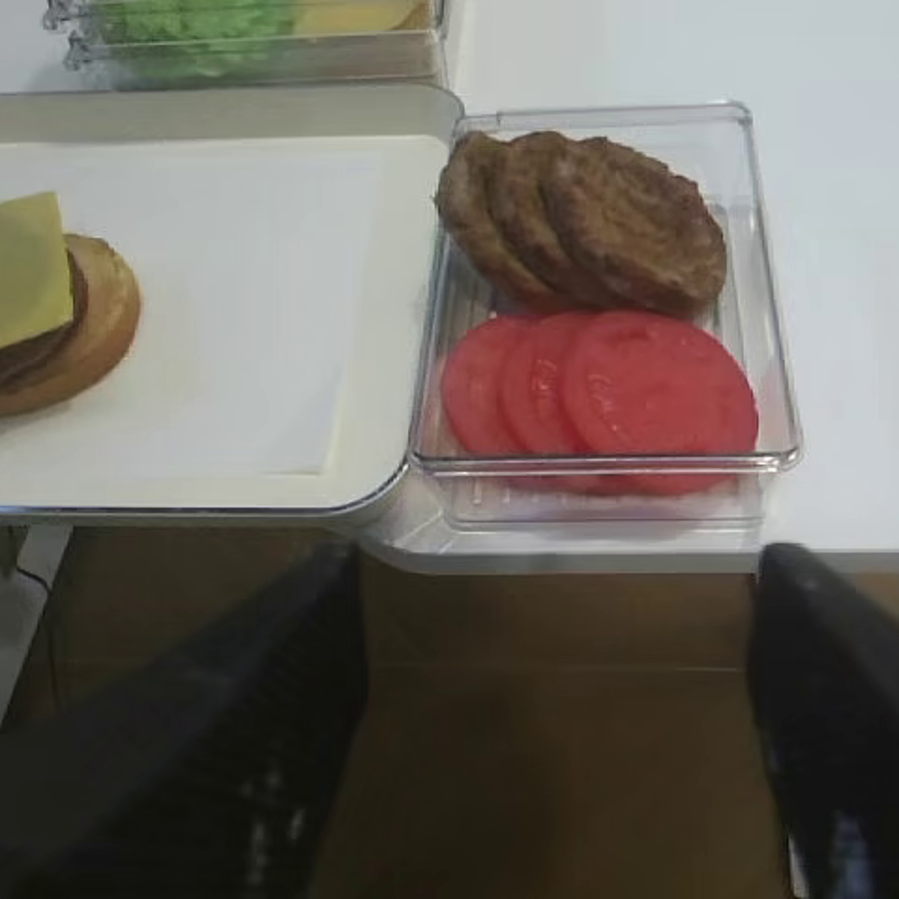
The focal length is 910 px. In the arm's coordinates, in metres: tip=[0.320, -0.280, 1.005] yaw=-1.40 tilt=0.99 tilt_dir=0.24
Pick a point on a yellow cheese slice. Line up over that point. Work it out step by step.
Yellow cheese slice: at (14, 266)
Spot straight below the gripper: (614, 861)
Offset right in the image ≈ -0.236 m
Offset up in the image ≈ 0.216 m
Image right, in the arm's axes = (cos(yaw), sin(yaw)) = (cos(-1.40), sin(-1.40)) = (0.170, -0.985)
Image up, in the arm's axes = (-sin(yaw), cos(yaw)) = (0.985, 0.170)
Move = offset right * image right + offset up * image up = -0.236 * (0.170, -0.985) + 0.216 * (0.985, 0.170) = (0.173, 0.269) m
New position = tip + move = (0.320, -0.280) + (0.173, 0.269) = (0.493, -0.011) m
Distance to move = sqrt(0.173^2 + 0.269^2) = 0.320 m
Lined up already (within 0.02 m)? 0.320 >= 0.02, so no
